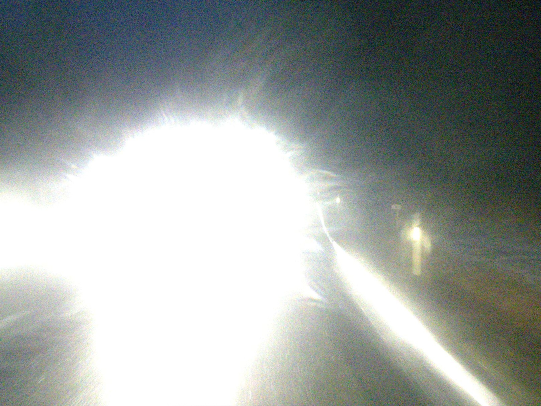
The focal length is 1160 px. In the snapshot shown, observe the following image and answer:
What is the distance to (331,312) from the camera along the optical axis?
14223 mm

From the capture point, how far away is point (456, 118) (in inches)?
1641

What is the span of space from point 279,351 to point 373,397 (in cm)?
264

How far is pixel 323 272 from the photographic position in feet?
65.8

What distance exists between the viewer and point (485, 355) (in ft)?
30.8

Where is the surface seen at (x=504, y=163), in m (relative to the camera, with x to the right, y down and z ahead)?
(6.91, -1.17, 34.17)

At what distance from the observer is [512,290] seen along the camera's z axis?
14380 millimetres

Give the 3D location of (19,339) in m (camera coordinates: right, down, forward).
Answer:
(-2.46, 1.33, 11.36)

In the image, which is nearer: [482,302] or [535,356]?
[535,356]

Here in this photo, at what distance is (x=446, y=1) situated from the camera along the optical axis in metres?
33.2

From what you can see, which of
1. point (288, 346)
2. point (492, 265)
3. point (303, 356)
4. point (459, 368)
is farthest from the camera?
point (492, 265)

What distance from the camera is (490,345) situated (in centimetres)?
1001

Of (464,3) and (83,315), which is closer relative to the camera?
(83,315)

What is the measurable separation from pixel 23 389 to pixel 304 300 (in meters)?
7.34

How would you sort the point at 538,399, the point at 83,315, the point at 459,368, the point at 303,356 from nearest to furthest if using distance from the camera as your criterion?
1. the point at 538,399
2. the point at 459,368
3. the point at 303,356
4. the point at 83,315

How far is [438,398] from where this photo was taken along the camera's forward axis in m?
8.35

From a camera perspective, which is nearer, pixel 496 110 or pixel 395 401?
pixel 395 401

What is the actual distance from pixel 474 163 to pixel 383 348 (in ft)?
89.7

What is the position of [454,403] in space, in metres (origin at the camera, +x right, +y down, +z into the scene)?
(1.33, 1.43, 8.37)

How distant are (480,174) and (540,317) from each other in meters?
22.8

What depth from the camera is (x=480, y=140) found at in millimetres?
36958

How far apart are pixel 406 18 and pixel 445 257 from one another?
15.9 metres

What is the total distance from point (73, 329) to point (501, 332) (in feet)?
14.2
